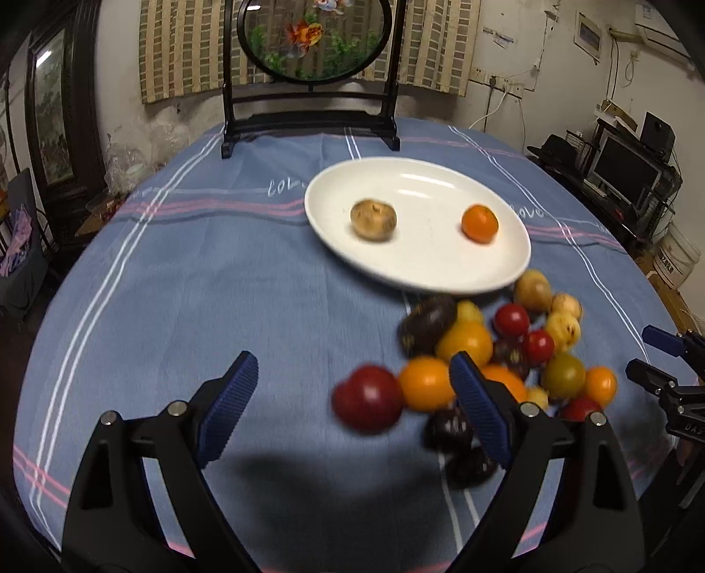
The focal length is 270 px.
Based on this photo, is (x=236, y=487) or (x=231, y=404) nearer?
(x=231, y=404)

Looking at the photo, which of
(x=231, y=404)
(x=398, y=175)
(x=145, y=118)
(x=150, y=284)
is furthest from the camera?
(x=145, y=118)

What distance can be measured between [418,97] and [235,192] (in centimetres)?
107.6

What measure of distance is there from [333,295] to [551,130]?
1.69 m

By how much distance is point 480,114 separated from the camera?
105.1 cm

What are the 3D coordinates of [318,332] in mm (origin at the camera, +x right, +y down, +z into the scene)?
(-25, 39, 196)

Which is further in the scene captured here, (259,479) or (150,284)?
(150,284)

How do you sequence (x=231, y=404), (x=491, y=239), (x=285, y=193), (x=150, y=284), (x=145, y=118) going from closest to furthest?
(x=231, y=404), (x=150, y=284), (x=491, y=239), (x=285, y=193), (x=145, y=118)

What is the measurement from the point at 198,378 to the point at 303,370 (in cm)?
7.6

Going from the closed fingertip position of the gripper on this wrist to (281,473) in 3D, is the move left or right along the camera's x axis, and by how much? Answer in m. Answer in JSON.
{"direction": "left", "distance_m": 0.041}

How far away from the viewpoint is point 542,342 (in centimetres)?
17.0

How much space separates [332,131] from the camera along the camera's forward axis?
55.1cm

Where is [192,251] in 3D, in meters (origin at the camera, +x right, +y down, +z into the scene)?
(-0.164, -0.029, 0.243)

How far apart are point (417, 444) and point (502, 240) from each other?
246 millimetres

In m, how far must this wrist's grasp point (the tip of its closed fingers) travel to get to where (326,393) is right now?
0.05

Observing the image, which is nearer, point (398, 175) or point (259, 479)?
point (259, 479)

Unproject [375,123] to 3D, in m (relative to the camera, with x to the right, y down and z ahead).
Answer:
(0.051, -0.339, 0.520)

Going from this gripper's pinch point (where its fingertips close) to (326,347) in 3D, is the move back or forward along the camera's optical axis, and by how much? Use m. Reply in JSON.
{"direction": "forward", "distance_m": 0.057}

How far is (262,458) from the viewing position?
12.8 centimetres

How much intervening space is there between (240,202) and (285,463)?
28.8cm

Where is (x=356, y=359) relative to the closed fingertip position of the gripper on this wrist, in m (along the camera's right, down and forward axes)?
(0.003, 0.021, 0.052)

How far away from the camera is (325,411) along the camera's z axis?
155mm

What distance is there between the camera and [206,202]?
0.986 ft

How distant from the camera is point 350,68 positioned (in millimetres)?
426

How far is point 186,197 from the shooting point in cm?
30.7

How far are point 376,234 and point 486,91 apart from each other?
1287mm

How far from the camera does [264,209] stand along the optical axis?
0.30 meters
